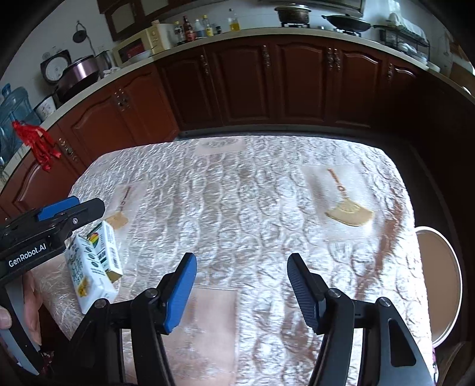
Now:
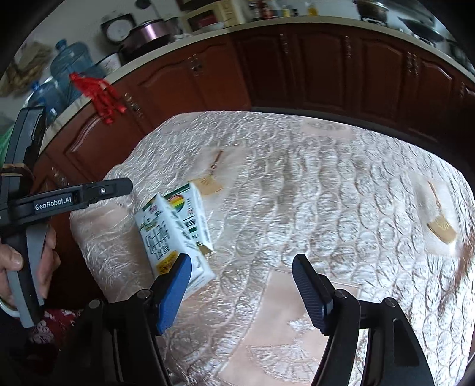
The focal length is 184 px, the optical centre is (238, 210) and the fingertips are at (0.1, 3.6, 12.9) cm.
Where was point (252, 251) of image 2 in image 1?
[148, 270]
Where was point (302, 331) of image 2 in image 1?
[193, 334]
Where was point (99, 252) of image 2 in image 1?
[48, 289]
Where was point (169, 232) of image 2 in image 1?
[82, 263]
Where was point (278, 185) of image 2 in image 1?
[168, 210]
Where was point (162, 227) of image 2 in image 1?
[78, 260]
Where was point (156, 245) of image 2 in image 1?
[76, 274]
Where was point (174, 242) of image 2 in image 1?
[85, 270]
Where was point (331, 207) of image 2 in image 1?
[212, 220]
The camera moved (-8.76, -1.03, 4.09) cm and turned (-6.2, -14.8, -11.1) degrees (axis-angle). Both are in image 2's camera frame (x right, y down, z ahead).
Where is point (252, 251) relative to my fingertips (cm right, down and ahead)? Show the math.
Same point in image 1: (148, 270)
Lens distortion: too large to triangulate
Depth ≈ 20.6 cm
Right of the camera = (x - centre x) * depth / focal length = (252 - 238) * 20.6 / 184 = 1.6 cm
Down from the camera = (y - centre y) * depth / focal length = (251 - 210) * 20.6 / 184 = 4.6 cm
From the fingertips = (right, down, depth) - fingertips = (1.6, 4.6, 20.6) - (0.1, 3.6, 12.9) = (1.5, 1.0, 7.7) cm
If I closed now, would that point be between the fingertips? no
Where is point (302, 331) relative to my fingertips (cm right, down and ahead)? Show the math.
Same point in image 1: (193, 334)
Lens distortion: too large to triangulate
Depth ≈ 14.1 cm
Right of the camera ≈ 6.1 cm
Down from the camera ≈ 11.6 cm
From the fingertips = (right, down, depth) - fingertips = (6.1, 11.6, 14.1) - (0.1, 3.6, 12.9) = (6.0, 8.0, 1.2) cm
If I closed now, would that point be between the fingertips? no
